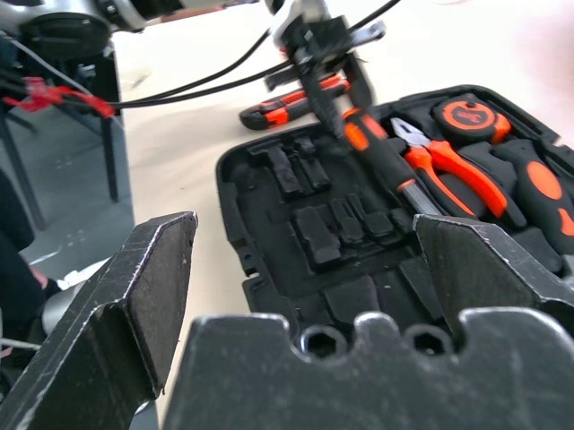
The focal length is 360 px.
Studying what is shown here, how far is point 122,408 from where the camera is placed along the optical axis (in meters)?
0.062

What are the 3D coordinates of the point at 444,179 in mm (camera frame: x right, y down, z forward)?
(132, -27, 289)

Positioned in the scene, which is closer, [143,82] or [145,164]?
[145,164]

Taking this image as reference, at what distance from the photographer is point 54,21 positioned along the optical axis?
0.287 m

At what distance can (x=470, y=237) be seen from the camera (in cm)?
7.5

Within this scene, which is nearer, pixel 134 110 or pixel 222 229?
pixel 222 229

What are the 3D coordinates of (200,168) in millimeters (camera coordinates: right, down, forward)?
(-82, -44, 356)

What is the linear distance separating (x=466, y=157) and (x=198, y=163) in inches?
9.81

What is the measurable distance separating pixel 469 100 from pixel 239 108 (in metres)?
0.242

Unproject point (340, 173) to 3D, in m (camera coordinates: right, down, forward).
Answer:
(0.050, -0.035, 0.309)

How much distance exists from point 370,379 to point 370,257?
0.222m

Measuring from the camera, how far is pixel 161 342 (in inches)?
2.75

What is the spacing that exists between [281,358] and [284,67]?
322mm

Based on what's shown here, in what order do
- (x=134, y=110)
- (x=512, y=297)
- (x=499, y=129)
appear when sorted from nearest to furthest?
(x=512, y=297) < (x=499, y=129) < (x=134, y=110)

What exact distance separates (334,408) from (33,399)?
4.1cm

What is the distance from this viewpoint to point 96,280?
0.205ft

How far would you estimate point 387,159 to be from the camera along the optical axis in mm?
288

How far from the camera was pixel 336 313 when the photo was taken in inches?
8.85

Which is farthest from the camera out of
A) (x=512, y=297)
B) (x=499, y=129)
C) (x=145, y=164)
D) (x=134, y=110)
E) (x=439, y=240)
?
(x=134, y=110)

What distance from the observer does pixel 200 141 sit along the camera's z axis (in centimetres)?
38.3

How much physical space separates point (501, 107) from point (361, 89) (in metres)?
0.141

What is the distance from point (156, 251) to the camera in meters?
0.071

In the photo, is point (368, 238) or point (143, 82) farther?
point (143, 82)
